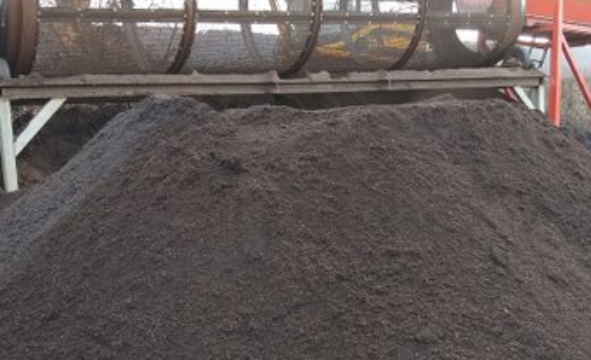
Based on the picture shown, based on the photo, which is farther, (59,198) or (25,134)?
(25,134)

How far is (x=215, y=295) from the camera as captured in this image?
3.97 metres

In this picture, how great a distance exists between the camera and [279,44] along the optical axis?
9.96 m

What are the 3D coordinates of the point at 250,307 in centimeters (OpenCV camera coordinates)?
(-17, 48, 394)

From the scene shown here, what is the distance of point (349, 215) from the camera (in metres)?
4.40

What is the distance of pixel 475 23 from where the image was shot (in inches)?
443

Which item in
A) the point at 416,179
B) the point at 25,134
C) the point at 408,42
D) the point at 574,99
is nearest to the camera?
the point at 416,179

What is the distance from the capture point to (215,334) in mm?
3826

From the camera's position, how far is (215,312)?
3.91m

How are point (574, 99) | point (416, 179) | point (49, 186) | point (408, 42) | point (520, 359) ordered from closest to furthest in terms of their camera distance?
1. point (520, 359)
2. point (416, 179)
3. point (49, 186)
4. point (408, 42)
5. point (574, 99)

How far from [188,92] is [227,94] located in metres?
0.47

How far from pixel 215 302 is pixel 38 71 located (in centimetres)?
544

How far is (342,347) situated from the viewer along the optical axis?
380 centimetres

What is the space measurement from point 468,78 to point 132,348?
7890 mm

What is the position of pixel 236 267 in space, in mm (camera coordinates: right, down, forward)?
(-229, 341, 4080)

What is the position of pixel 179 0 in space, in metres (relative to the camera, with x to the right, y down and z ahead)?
(-1.01, -1.57, 9.13)

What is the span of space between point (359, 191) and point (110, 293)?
1.16m

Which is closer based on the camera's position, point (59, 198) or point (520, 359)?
point (520, 359)

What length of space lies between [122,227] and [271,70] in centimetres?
584

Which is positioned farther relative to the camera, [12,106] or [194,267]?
[12,106]

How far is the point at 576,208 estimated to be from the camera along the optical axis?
208 inches

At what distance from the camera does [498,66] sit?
11.7m

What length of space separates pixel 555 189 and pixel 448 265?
135cm
